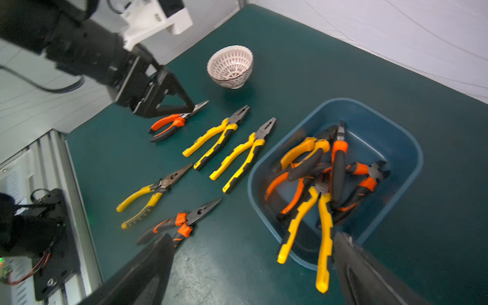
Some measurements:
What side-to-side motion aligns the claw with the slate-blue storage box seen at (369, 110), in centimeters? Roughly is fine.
Estimate: 21 cm to the right.

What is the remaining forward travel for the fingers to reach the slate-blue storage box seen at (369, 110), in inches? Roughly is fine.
Looks like 9 in.

